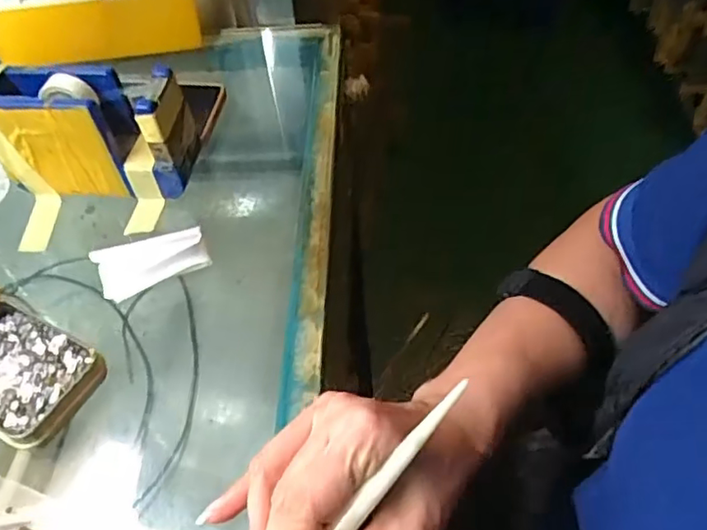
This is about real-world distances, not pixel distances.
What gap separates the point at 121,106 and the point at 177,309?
23.7 cm

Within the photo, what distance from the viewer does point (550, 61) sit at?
157.0 centimetres

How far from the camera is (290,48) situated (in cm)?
56.7

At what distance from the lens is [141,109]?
0.360 meters

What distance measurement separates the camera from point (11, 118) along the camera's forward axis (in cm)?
37.4

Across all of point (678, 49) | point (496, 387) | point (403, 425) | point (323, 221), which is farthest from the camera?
point (678, 49)

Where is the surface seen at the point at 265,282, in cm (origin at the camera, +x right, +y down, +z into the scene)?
(-11.2, 2.3, 74.1)

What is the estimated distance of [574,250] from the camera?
1.241 feet

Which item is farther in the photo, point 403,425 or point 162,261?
point 162,261

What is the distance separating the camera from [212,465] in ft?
2.371

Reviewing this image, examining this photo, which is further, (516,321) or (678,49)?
(678,49)

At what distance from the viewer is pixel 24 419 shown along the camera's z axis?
311mm

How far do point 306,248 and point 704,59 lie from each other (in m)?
1.317

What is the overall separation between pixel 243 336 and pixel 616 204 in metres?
0.501

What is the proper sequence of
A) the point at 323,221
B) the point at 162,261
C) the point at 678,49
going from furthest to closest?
1. the point at 678,49
2. the point at 323,221
3. the point at 162,261

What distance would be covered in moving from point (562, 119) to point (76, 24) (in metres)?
1.516

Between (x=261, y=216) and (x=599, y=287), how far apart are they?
1.398ft

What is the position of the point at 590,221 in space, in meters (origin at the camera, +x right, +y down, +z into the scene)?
(0.154, -0.028, 0.383)

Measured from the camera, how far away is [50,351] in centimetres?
33.5

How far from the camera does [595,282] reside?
36.4 cm

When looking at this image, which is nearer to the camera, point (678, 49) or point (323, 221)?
point (323, 221)

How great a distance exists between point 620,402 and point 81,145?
359 millimetres

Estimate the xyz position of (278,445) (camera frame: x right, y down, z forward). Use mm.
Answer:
(-35, 84, 271)
